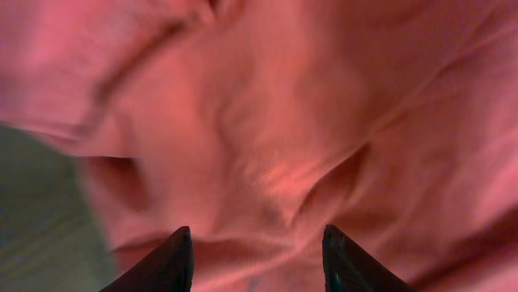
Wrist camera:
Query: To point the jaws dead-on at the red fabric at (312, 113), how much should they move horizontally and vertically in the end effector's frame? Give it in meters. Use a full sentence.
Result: The alignment correction needed for the red fabric at (312, 113) in the gripper's own frame is 0.031 m right and 0.022 m up.
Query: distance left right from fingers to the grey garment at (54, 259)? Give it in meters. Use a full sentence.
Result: The side offset from the fingertips to the grey garment works out to 0.117 m left.
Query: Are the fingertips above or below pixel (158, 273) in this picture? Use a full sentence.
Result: The fingertips appear above pixel (158, 273) in the picture.
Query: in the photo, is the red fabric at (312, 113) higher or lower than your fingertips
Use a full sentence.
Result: In the photo, the red fabric at (312, 113) appears higher than the fingertips.
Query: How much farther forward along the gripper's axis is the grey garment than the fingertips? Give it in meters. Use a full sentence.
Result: The forward distance from the fingertips along the tool axis to the grey garment is 0.034 m.
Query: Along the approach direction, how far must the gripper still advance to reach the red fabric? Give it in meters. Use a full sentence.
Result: In the pointing direction, the distance still to close between the jaws and the red fabric is 0.074 m.
